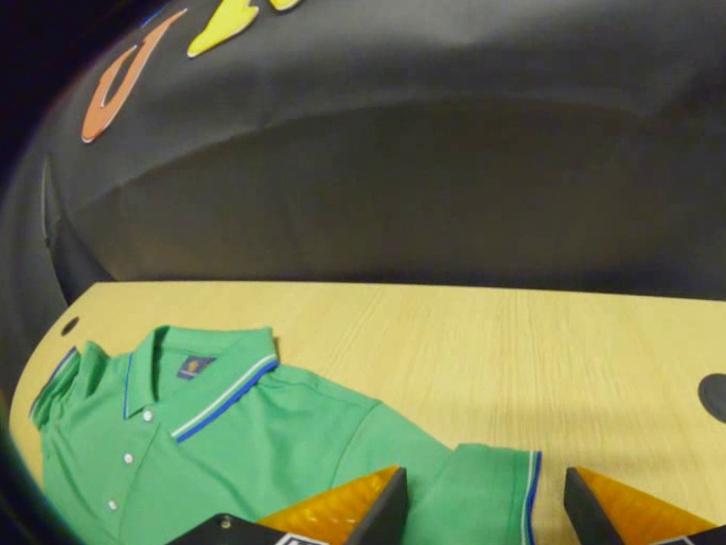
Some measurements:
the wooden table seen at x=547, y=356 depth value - 19.3 cm
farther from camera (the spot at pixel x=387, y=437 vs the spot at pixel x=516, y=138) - the spot at pixel x=516, y=138
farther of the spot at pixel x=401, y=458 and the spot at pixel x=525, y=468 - the spot at pixel x=401, y=458
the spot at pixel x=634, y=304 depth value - 22.4 cm
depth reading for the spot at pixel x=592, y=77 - 17.4 cm
